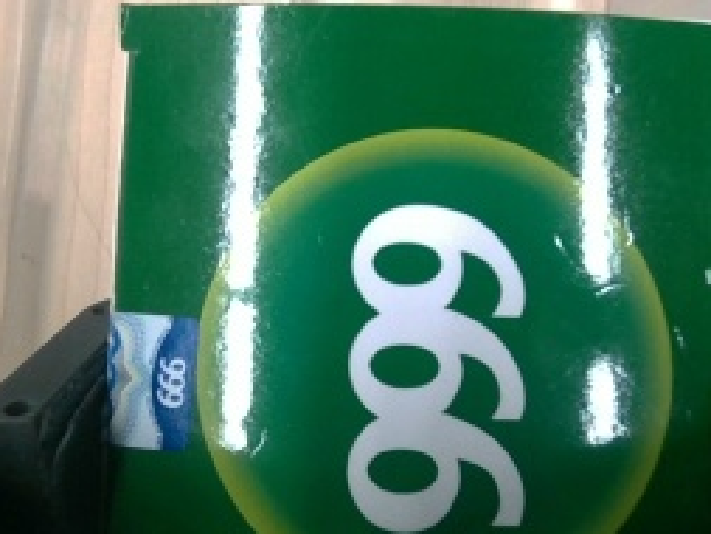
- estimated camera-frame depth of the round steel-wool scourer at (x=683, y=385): round steel-wool scourer not found
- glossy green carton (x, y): (x=422, y=231)
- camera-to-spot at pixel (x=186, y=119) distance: 0.069m
